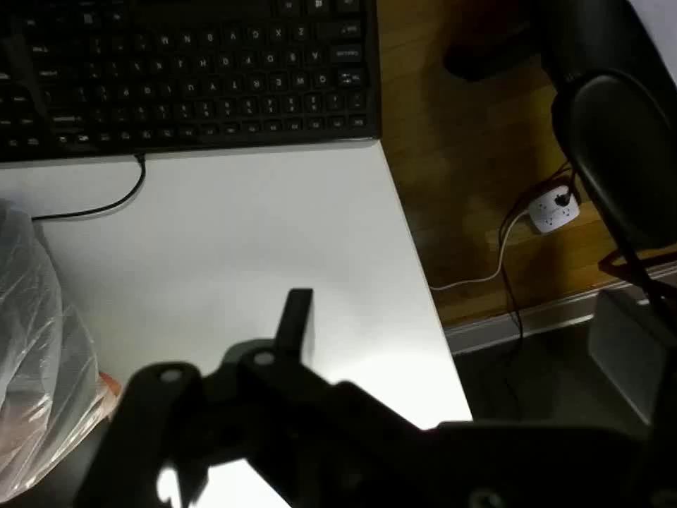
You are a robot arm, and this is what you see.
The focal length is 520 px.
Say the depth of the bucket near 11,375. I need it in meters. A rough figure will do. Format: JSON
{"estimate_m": 0.41}
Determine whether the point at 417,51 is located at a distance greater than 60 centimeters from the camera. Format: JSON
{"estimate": true}
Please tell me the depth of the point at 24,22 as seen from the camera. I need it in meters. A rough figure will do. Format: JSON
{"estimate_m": 0.44}
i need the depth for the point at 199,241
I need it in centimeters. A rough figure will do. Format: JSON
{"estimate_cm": 54}
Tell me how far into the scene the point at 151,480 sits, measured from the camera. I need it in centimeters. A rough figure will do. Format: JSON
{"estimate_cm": 8}
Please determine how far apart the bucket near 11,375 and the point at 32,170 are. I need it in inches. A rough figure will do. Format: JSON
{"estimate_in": 8}
